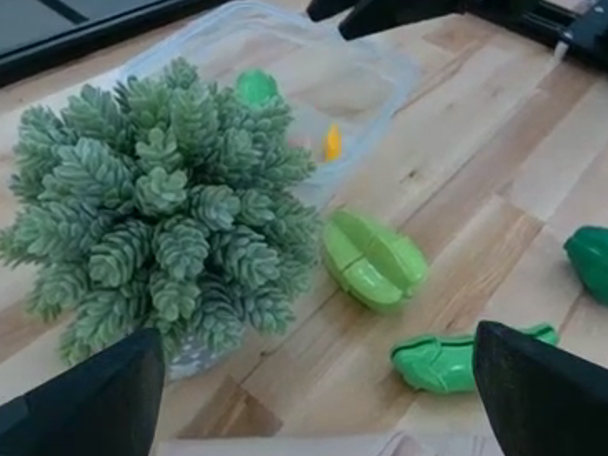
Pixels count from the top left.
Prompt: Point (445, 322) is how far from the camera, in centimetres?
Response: 34.2 centimetres.

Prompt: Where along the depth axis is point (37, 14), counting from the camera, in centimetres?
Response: 221.6 centimetres.

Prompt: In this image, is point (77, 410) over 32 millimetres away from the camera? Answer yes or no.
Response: Yes.

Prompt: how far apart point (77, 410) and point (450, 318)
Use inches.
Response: 12.0 inches.

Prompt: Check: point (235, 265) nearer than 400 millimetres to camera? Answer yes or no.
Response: Yes.

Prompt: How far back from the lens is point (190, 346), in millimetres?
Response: 246 millimetres.

